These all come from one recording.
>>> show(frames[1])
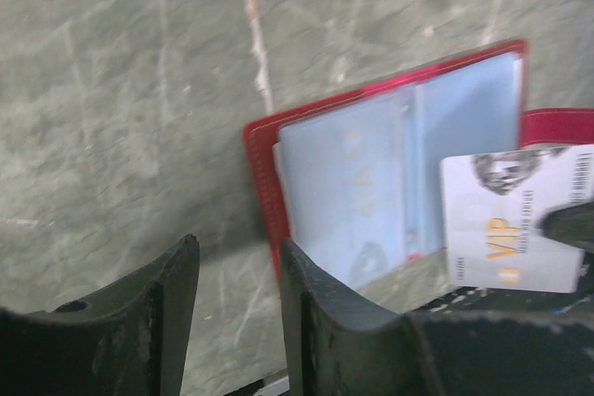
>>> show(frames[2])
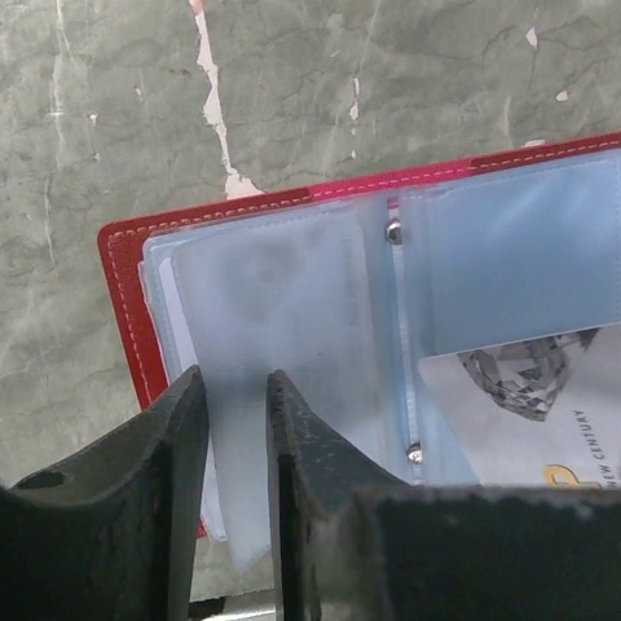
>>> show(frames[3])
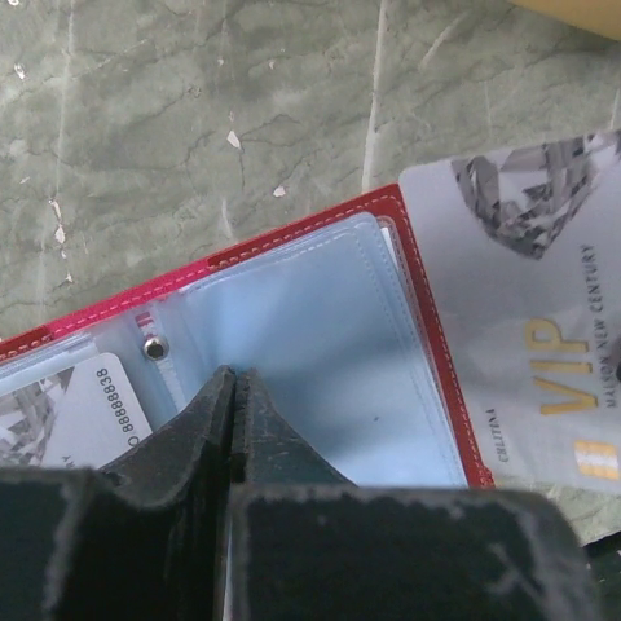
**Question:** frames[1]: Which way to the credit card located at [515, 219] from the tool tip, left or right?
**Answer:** Right

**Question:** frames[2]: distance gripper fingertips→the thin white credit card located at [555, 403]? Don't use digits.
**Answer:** Eight centimetres

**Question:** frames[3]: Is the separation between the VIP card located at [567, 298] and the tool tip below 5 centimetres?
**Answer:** No

